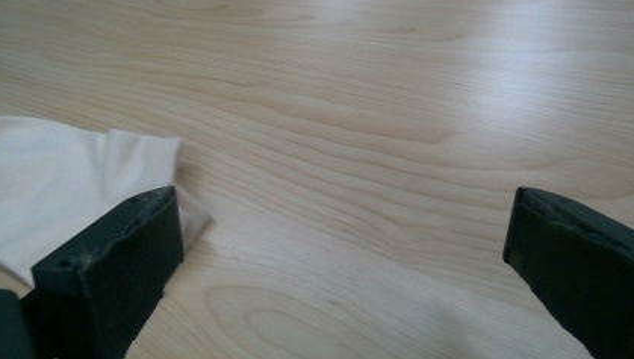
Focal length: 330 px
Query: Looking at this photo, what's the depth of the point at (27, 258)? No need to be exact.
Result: 16 centimeters
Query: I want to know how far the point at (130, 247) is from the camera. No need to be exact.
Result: 7 centimeters
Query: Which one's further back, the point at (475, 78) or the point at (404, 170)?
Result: the point at (475, 78)
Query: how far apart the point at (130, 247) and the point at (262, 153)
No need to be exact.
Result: 12 centimeters
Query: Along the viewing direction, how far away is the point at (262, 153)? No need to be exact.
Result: 19 centimeters
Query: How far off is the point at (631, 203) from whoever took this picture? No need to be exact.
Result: 14 centimeters
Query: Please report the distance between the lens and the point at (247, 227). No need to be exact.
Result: 16 centimeters
